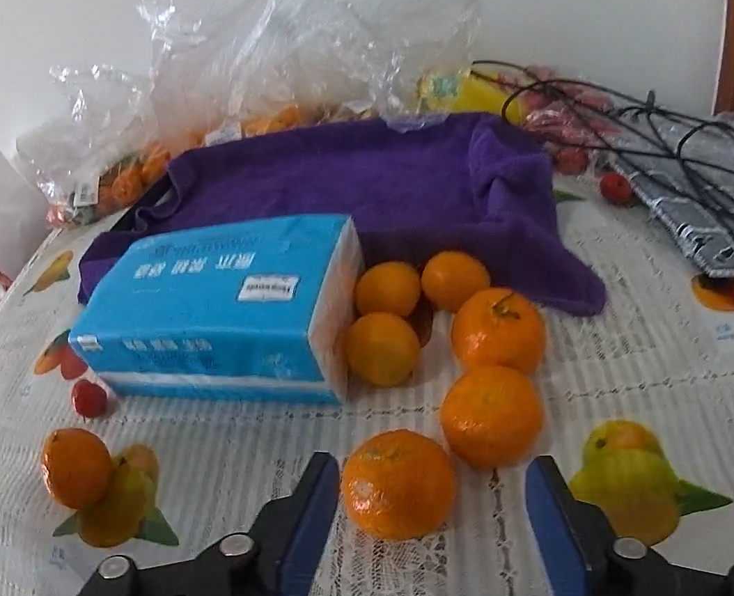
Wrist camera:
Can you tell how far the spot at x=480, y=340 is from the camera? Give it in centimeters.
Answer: Approx. 17.7 centimeters
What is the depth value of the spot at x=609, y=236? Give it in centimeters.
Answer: Approx. 25.8 centimeters
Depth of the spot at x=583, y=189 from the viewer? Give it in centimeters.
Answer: Approx. 31.3 centimeters
